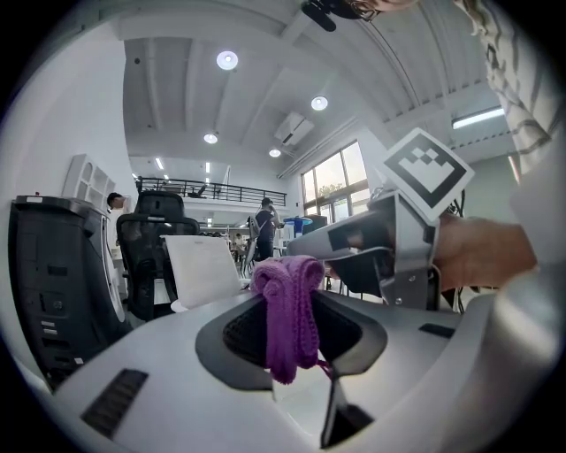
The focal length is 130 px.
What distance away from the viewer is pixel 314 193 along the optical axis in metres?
6.194

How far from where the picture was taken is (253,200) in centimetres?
676.4

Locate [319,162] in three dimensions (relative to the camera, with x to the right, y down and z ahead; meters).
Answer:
(1.586, -2.937, 5.718)

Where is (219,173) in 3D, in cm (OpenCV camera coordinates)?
(-336.2, -268.0, 620.9)

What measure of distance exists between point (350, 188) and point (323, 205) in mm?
1500

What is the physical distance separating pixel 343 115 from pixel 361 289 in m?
5.785

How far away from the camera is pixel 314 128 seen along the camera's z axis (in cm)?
484.3

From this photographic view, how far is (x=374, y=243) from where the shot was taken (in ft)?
0.321

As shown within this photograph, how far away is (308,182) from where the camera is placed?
6.527m

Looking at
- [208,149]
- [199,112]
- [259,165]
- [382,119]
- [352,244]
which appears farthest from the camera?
[259,165]

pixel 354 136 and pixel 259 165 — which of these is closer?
pixel 354 136

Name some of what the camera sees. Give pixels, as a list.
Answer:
- bunched purple cloth (288, 311)

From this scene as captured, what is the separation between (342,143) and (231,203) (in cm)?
546.9

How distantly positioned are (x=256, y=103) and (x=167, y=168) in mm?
4772

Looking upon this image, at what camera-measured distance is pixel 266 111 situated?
13.920ft

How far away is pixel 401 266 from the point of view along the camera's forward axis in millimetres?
77

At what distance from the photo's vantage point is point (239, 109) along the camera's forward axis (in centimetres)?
406.6

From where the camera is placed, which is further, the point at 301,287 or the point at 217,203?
the point at 217,203
